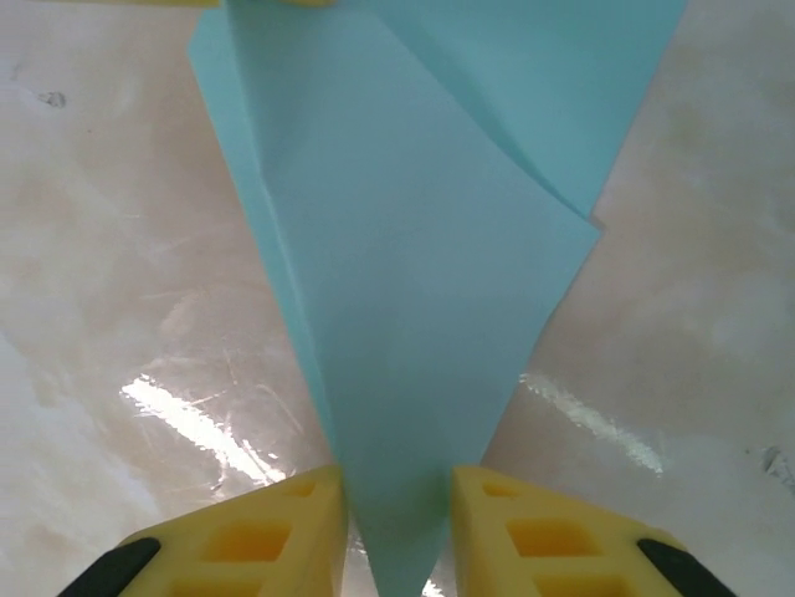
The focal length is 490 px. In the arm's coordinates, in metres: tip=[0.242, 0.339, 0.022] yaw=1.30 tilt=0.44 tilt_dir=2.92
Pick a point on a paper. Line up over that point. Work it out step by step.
Paper: pixel (410, 287)
Spot straight below the gripper: (402, 468)
Error right in the image: about 0.002 m
Error up in the image: about 0.039 m
Image right, in the arm's axes = (cos(yaw), sin(yaw)) = (cos(1.30), sin(1.30)) = (0.267, 0.964)
Image up, in the arm's axes = (-sin(yaw), cos(yaw)) = (-0.964, 0.267)
Move = error right * image right + error up * image up = 0.002 * (0.267, 0.964) + 0.039 * (-0.964, 0.267) = (-0.037, 0.012) m
Goal = tip + move = (0.242, 0.339) + (-0.037, 0.012) = (0.205, 0.351) m
Distance to move = sqrt((-0.037)^2 + 0.012^2) = 0.039 m
Lined up before the move (within 0.02 m)? 0.039 >= 0.02, so no
